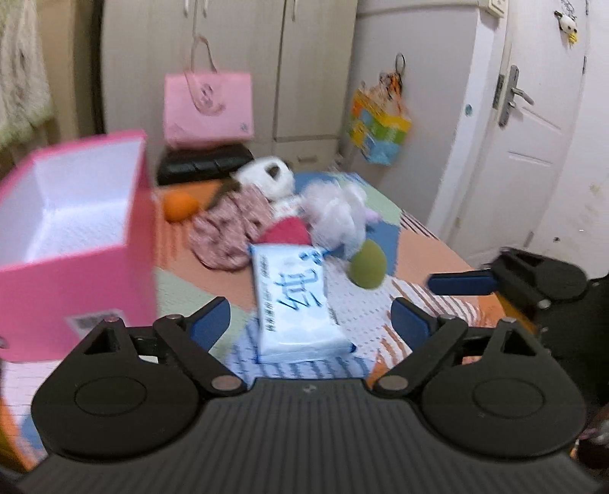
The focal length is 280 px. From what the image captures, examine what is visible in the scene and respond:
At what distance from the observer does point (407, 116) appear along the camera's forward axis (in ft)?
2.95

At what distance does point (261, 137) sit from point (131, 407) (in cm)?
121.8

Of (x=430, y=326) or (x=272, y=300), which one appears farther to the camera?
(x=272, y=300)

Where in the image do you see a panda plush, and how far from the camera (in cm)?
[267, 179], 36.0 cm

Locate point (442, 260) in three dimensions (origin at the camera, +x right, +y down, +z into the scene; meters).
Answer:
(0.187, 0.035, 0.363)

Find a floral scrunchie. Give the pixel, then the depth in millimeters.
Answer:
[228, 232], 298 millimeters

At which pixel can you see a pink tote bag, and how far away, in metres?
(209, 106), 0.876 metres

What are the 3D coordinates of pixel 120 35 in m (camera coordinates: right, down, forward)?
(-0.658, -0.701, 0.639)

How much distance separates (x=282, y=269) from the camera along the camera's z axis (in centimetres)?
26.7

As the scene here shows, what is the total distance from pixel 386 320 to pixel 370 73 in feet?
3.70

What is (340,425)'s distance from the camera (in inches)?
1.79

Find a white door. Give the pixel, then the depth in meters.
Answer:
(541, 152), 0.903 meters

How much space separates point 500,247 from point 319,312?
1.34 metres

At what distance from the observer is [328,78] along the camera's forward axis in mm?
1138

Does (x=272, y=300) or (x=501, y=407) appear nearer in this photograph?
(x=501, y=407)

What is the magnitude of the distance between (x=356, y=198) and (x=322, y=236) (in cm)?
5.6

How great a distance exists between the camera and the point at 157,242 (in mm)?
325

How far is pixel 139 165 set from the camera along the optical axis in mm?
254

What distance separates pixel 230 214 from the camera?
1.043 feet

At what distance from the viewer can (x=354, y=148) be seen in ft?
4.14

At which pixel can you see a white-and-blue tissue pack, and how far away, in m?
(293,300), 0.243 m

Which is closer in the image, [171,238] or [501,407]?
[501,407]

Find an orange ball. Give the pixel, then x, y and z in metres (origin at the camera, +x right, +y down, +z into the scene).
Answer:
(179, 205), at (-0.170, -0.039, 0.349)
